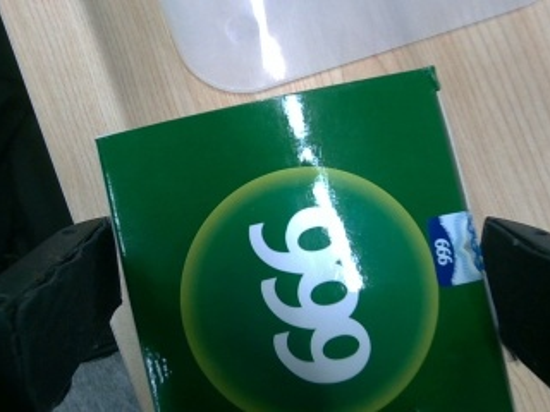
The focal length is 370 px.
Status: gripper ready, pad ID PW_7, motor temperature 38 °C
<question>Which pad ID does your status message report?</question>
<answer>PW_7</answer>
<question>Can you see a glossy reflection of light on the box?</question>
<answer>Yes, there is.</answer>
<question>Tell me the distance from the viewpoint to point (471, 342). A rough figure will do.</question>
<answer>8 centimetres</answer>
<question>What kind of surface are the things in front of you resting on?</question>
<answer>They are on a light surface with a wood-grain pattern.</answer>
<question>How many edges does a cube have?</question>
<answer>12 edges</answer>
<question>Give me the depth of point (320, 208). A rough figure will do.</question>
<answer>8 centimetres</answer>
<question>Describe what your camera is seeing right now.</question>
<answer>A shiny green box with a lighter-edged circle and large white digits lies between two dark gripper fingers, with a translucent plastic item near the top.</answer>
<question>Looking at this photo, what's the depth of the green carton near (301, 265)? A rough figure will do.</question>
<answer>8 centimetres</answer>
